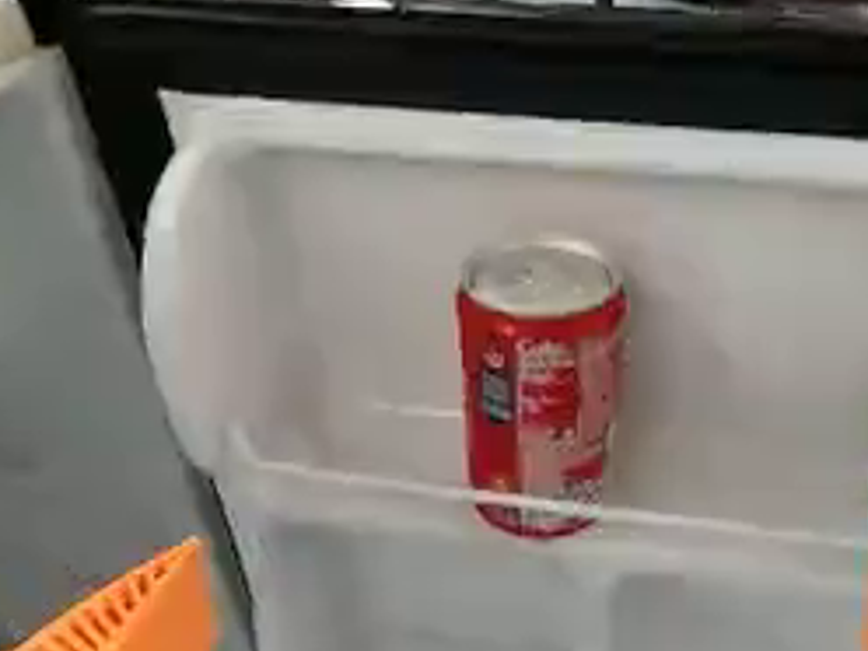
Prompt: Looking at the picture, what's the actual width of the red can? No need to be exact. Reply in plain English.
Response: I'd say 2 inches.

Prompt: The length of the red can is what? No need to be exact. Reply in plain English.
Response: Best guess, 4 inches.

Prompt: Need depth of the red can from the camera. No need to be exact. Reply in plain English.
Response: The depth is 10 inches.

